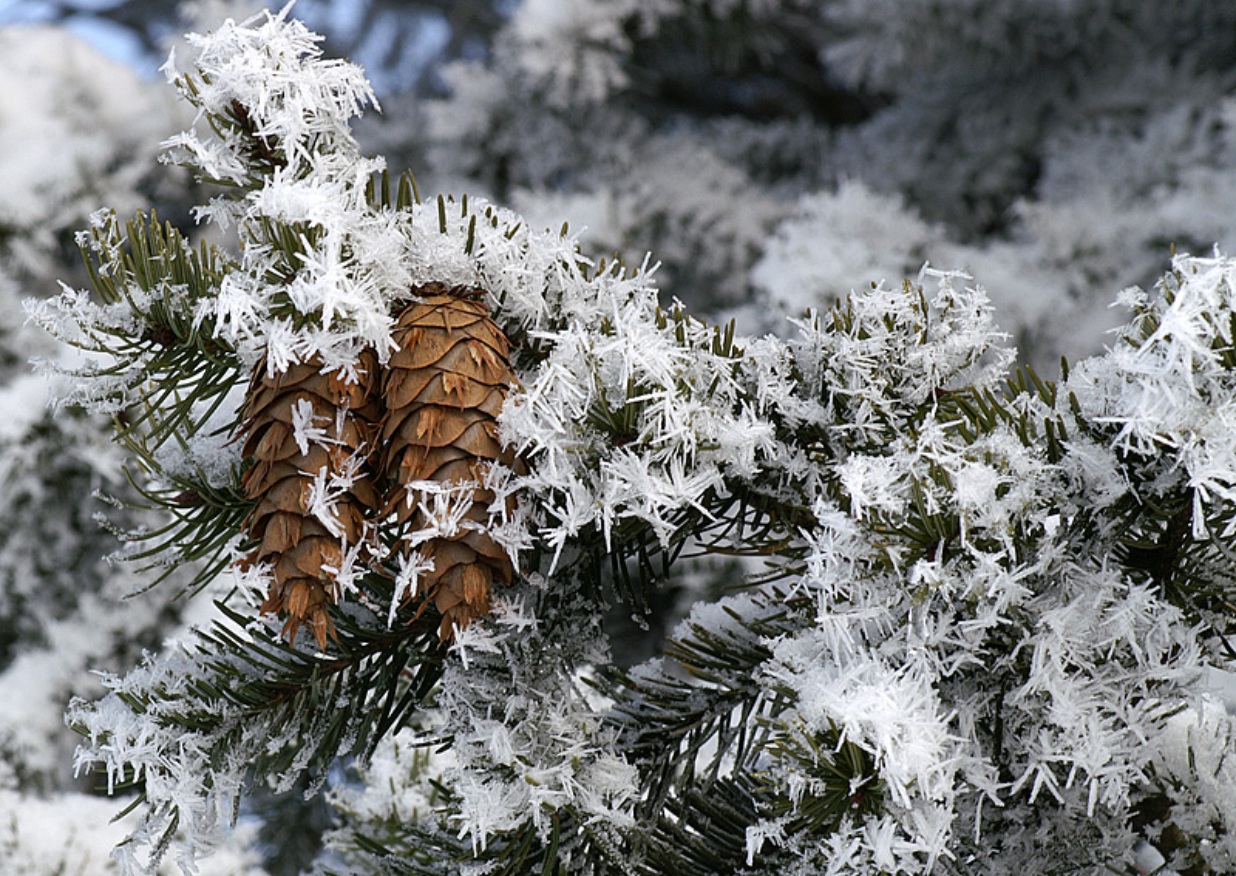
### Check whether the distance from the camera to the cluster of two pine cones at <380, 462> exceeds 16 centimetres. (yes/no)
yes

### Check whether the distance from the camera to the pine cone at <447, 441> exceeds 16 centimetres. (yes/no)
yes

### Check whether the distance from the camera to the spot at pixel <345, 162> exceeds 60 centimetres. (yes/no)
no

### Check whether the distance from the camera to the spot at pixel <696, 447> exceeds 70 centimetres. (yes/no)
no

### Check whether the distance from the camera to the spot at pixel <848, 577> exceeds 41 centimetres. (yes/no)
no

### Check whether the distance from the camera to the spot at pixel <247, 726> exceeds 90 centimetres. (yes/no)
no

